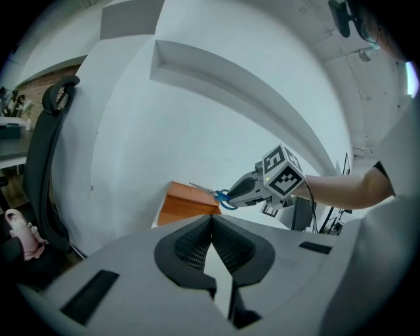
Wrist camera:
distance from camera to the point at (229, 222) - 8.7 cm
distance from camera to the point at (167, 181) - 53.5 cm
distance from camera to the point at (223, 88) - 53.1 cm
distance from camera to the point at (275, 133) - 67.0 cm
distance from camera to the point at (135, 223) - 50.7 cm
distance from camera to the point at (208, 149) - 56.7 cm
